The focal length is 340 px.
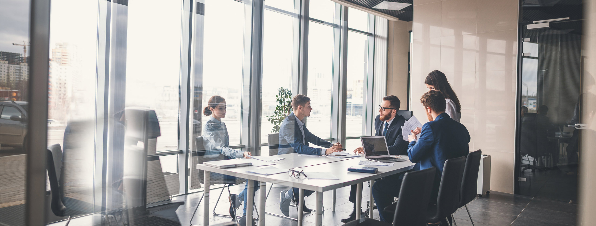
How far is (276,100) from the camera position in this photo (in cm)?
539

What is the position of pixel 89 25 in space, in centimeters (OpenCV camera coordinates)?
(-119, -50, 196)

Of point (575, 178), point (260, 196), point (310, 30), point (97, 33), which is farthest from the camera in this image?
point (310, 30)

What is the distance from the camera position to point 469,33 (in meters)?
5.54

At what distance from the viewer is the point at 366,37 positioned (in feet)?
24.2

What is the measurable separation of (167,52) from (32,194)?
1.42 m

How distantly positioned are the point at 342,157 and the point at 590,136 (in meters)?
3.08

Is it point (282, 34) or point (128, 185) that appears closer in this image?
point (128, 185)

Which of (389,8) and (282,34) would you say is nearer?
(282,34)

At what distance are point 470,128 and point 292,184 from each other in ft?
14.1

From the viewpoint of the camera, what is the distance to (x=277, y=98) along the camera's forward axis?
5414 mm

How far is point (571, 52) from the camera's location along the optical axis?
468cm

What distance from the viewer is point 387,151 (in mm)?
3494

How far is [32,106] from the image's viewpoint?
149 cm

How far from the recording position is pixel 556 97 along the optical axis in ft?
16.0

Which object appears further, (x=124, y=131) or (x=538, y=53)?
(x=538, y=53)

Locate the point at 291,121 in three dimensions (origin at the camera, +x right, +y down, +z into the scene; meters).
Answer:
(-0.07, 0.10, 3.73)

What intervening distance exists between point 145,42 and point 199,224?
1.58 m

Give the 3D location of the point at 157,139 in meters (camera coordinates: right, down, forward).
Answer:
(-0.99, 0.19, 2.43)

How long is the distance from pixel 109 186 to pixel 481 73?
17.6 feet

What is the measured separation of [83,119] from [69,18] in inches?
22.3

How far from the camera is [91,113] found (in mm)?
2037

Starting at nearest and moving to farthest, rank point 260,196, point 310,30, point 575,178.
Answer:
point 260,196, point 575,178, point 310,30
